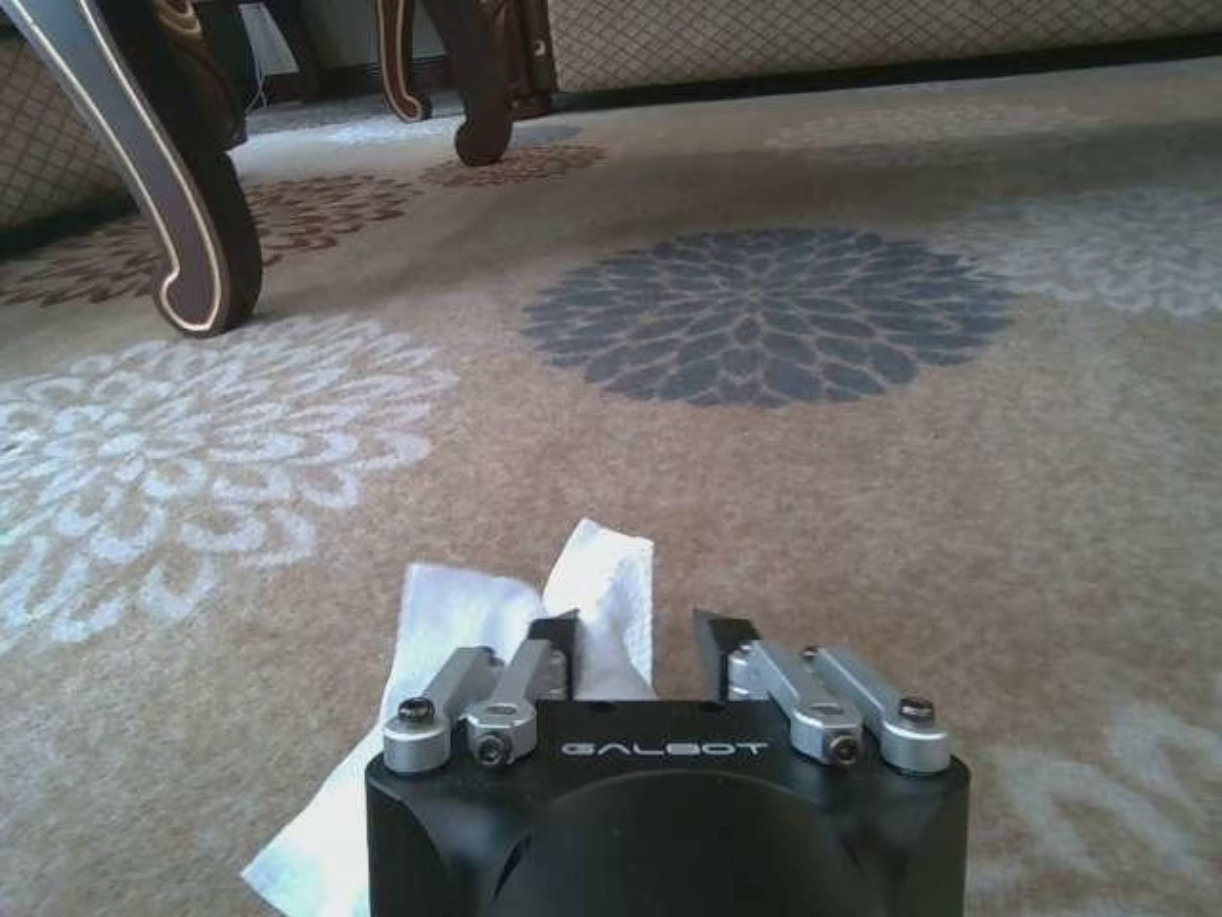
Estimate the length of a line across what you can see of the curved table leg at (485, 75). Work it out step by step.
Physical span: about 8.1 cm
Endpoints: (457, 82), (505, 71)
Span in the image = sqrt((505 - 457)^2 + (82 - 71)^2) = 49 px
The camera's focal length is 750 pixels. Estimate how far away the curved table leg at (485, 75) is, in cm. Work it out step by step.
Distance = focal length * physical span / span in the image = 750 * 8.1 / 49 = 124.0 cm
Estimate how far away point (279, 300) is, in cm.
73.1
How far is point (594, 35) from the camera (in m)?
1.477
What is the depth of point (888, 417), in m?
0.425
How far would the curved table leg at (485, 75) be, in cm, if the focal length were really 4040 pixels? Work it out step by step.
Distance = focal length * physical span / span in the image = 4040 * 8.1 / 49 = 667.8 cm
